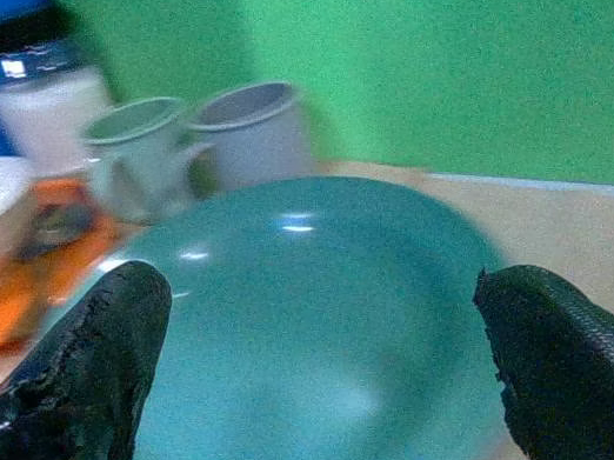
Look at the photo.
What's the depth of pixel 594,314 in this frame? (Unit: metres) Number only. 0.073
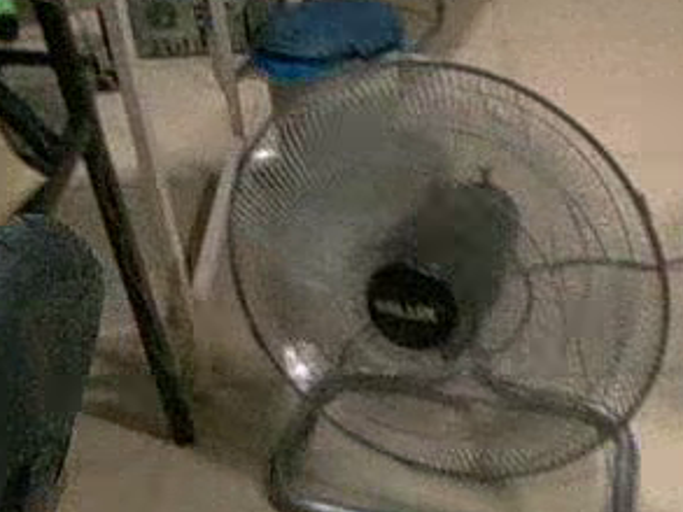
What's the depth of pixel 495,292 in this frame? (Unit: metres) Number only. 0.874
